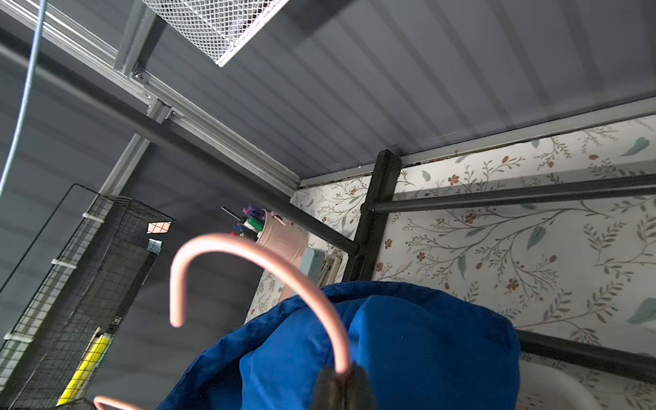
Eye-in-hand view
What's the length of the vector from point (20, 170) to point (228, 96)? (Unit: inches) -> 15.1
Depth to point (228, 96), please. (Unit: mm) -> 688
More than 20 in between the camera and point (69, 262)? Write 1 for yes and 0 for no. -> 1
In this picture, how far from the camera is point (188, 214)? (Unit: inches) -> 30.8
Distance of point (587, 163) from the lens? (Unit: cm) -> 36.0
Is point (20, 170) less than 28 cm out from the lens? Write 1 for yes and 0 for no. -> 0
